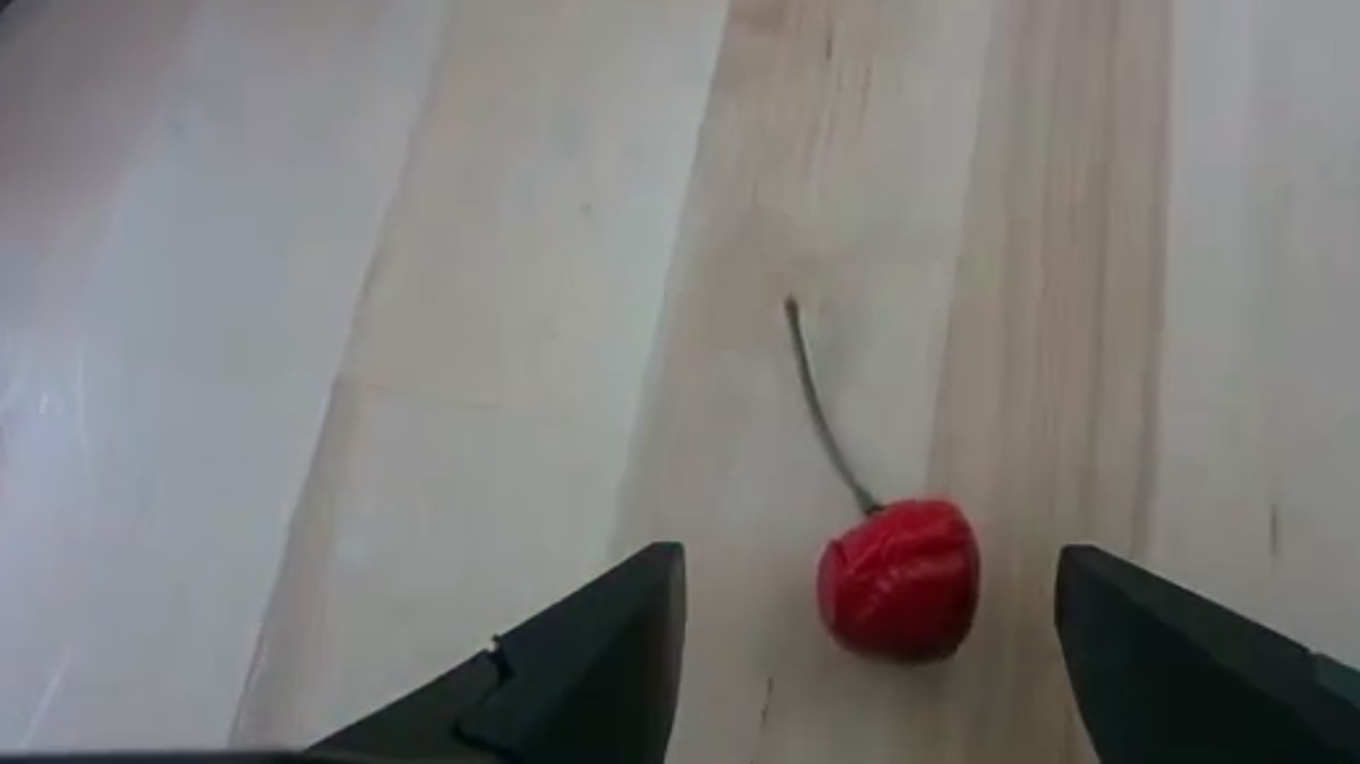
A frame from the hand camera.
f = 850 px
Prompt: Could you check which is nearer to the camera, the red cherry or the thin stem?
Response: red cherry

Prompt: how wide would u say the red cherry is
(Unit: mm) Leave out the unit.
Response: 21

